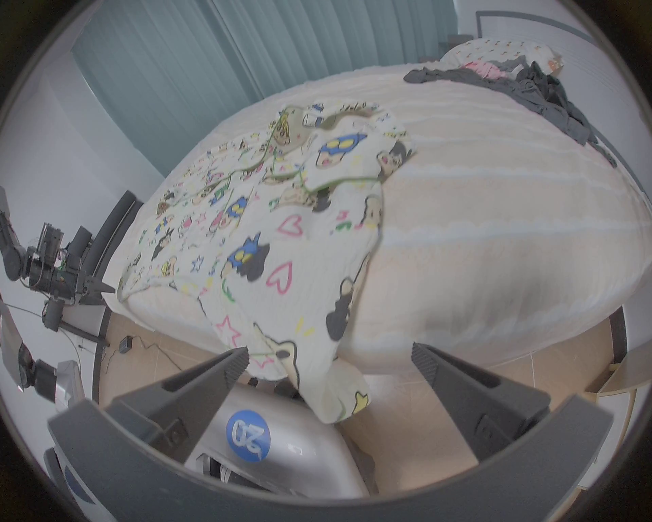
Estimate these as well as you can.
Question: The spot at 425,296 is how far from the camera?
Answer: Depth: 100 mm.

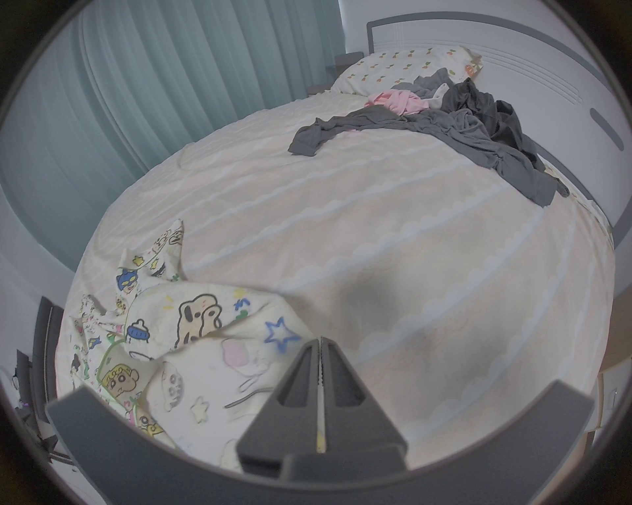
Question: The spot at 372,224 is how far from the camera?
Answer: Depth: 177 mm.

